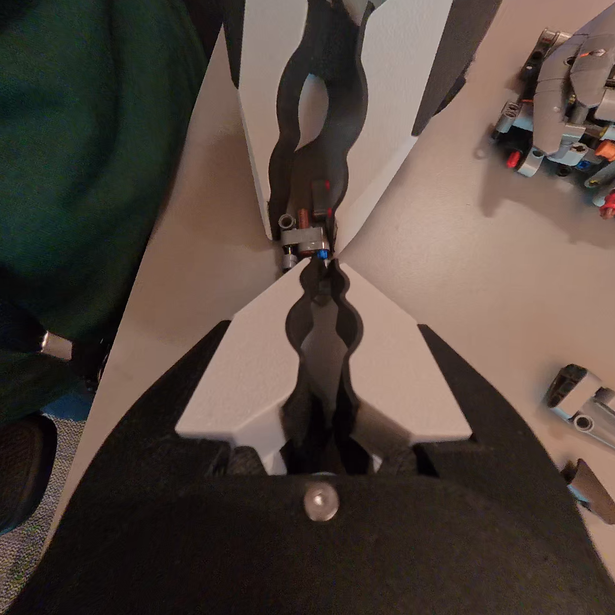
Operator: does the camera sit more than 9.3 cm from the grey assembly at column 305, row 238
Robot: yep
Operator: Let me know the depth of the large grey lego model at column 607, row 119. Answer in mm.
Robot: Its depth is about 119 mm.
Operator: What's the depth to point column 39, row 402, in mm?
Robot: 169 mm or so.
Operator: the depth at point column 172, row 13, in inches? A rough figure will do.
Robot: 7 in.
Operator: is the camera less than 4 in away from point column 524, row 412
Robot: nope
